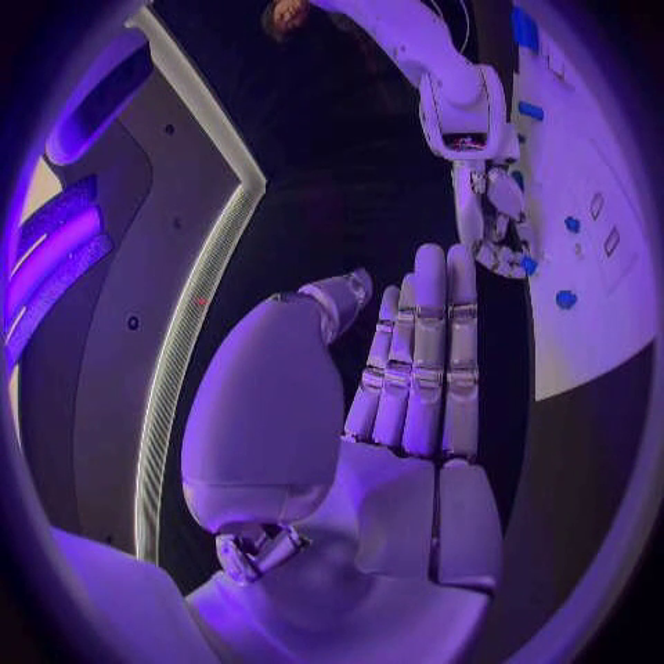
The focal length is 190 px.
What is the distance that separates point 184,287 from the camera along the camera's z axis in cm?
110.4

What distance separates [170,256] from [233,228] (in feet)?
2.00

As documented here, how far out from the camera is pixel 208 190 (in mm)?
1282

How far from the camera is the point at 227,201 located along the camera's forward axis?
58.03 inches

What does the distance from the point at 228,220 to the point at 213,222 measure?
142 millimetres

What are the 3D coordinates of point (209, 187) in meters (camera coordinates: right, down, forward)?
(-1.137, -1.066, 1.290)

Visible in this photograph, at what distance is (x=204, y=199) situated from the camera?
1.25m

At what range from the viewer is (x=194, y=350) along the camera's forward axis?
110.0 centimetres

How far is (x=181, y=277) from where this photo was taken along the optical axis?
1.09 metres

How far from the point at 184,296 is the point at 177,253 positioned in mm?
278

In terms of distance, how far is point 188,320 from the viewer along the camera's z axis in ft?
3.54

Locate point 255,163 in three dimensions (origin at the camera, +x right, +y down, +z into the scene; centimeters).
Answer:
(-91.6, -157.6, 172.7)

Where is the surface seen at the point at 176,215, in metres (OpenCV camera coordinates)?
(-1.199, -0.719, 1.015)

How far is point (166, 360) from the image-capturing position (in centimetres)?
92.3

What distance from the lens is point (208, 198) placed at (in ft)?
4.21
